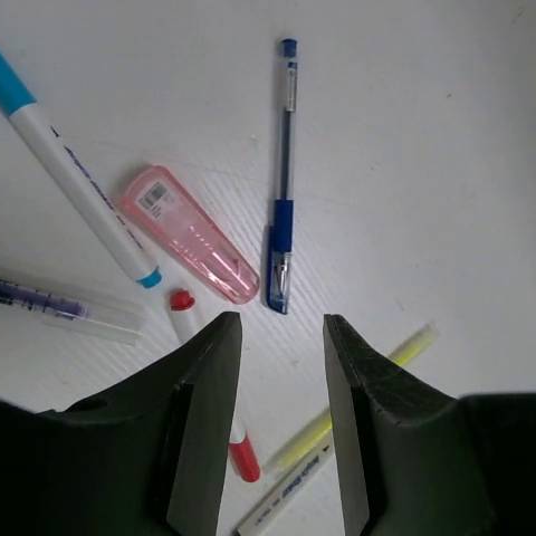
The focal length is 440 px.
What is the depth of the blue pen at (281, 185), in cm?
23.9
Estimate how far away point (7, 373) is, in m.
0.19
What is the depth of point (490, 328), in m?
0.36
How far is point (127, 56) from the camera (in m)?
0.20
